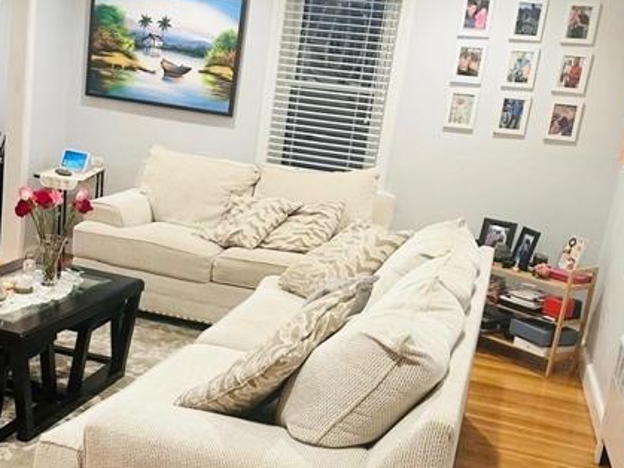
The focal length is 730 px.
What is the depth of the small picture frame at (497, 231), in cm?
462.9
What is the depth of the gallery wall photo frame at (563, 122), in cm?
458.6
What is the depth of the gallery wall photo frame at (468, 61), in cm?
470.7
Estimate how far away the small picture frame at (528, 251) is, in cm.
453.7
